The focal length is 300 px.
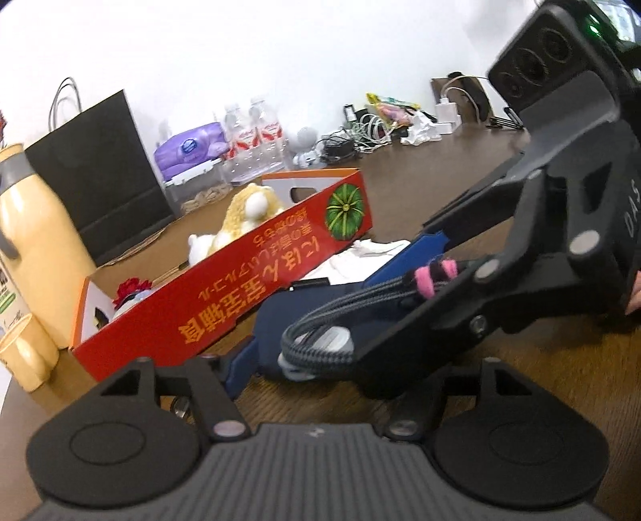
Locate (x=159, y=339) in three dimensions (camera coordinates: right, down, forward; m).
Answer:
(-0.126, 0.057, 0.209)

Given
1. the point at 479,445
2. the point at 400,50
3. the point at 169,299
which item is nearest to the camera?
the point at 479,445

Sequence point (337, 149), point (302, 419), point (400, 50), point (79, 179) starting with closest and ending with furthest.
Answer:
point (302, 419) → point (79, 179) → point (337, 149) → point (400, 50)

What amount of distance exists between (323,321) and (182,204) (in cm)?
46.2

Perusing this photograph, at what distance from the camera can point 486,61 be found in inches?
44.17

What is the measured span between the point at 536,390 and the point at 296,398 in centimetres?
14.7

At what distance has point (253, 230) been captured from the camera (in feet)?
0.798

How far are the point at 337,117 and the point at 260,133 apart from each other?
0.912 ft

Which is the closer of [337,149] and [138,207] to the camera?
[138,207]

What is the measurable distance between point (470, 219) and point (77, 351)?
0.920 ft

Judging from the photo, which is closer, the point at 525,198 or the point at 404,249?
the point at 525,198

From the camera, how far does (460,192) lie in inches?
14.75

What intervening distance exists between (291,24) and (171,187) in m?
0.573

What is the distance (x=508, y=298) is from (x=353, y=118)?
2.735 feet

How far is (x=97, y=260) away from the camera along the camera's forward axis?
442 millimetres

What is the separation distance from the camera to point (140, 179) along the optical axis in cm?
45.3

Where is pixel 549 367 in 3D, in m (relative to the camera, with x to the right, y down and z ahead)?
(0.140, 0.061, 0.134)

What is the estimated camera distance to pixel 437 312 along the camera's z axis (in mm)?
74

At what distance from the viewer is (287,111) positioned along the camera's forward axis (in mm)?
699

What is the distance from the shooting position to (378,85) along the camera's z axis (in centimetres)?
84.1

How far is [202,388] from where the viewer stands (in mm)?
80

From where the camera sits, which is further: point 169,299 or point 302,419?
point 169,299

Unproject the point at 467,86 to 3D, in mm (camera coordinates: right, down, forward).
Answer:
(645, -779, 998)
